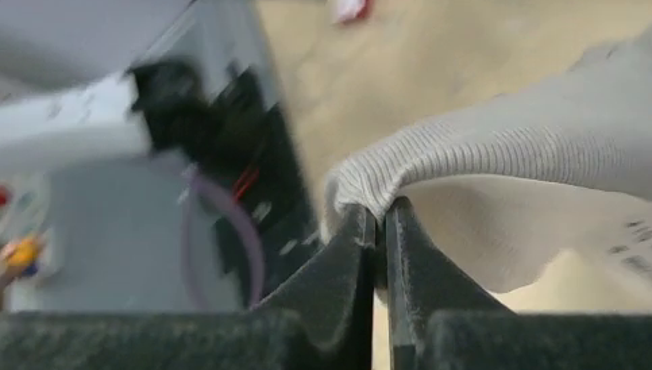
Judging from the image, how far is point (433,11) from point (161,62), in cm? About 26.9 centimetres.
I'd like the distance from the camera to point (632,300). [cm] About 36.9 centimetres.
Camera distance of point (161,62), in cm? About 58.3 centimetres.
Tell me the distance between point (385,103) and point (632,300). [cm] About 28.3 centimetres.
What distance is point (95,115) from the camera at, in cm? About 52.7 centimetres.
What distance is point (385,103) from the camera at, in cm? About 55.8 centimetres.
Estimate the distance that separates point (493,93) and point (176,172). [cm] About 43.1 centimetres.
camera to point (176,172) distance pls
[cm] About 75.6 centimetres.
